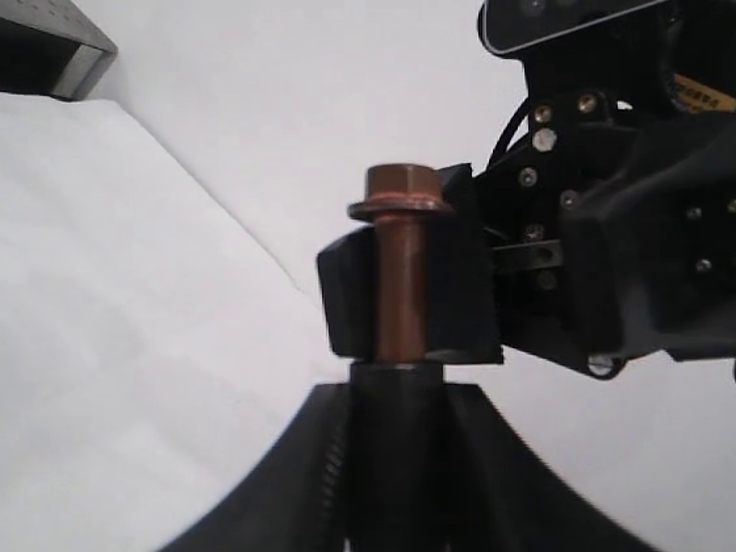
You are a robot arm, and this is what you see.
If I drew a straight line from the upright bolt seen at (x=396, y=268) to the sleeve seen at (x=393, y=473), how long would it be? ~3.4 cm
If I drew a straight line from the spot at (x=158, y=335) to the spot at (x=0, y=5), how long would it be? ~37.8 cm
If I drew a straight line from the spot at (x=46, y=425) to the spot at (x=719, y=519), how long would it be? ~69.7 cm
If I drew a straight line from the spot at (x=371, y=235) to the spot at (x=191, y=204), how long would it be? ~68.8 cm
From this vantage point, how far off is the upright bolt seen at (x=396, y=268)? ~11.4 cm
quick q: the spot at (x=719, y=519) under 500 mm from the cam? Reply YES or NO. NO
